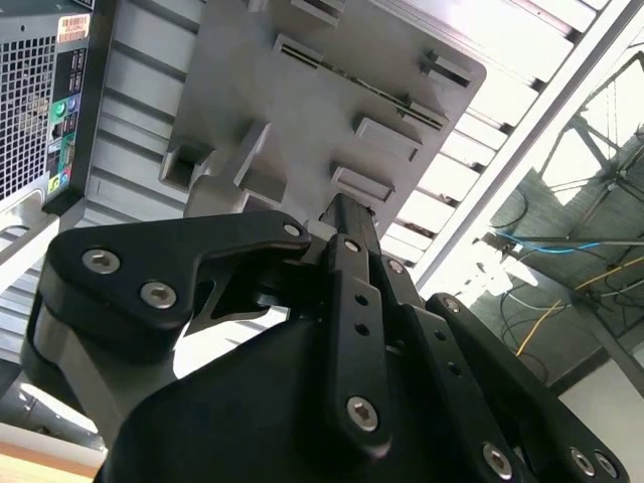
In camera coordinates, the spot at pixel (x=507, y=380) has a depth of 0.101m.
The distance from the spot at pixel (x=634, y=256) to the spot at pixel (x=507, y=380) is 1.560m.
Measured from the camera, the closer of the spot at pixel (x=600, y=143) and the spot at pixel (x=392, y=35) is the spot at pixel (x=392, y=35).
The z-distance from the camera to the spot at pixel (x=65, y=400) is 0.081m.
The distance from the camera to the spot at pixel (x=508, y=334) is 1.562m.
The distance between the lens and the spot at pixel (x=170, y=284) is 0.078m.
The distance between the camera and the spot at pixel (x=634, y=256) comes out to 1.304m.
